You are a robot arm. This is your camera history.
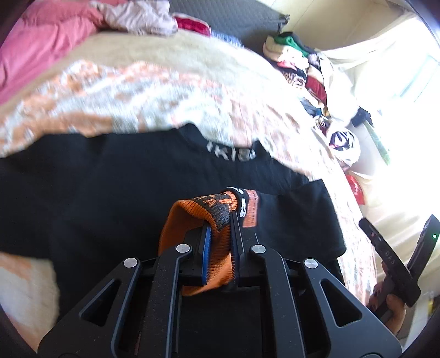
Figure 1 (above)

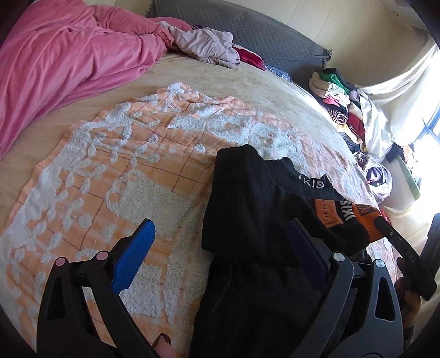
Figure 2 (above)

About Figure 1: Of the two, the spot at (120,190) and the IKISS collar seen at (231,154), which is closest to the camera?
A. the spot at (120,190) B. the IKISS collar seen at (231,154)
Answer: A
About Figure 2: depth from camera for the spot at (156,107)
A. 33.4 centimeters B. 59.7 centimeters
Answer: A
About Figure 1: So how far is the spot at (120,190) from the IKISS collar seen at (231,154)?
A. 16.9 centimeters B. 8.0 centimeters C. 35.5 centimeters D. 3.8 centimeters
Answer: A
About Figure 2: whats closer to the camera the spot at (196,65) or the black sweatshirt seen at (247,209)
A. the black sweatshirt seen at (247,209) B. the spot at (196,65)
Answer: A
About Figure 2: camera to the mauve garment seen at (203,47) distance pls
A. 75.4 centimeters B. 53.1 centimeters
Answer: A
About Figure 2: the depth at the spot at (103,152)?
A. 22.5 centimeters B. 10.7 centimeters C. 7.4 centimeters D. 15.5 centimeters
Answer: A
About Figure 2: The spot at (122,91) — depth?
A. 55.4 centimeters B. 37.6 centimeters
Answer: B
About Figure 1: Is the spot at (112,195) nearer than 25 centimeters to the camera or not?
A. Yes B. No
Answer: A
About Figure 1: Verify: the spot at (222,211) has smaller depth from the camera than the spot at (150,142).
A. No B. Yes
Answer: B
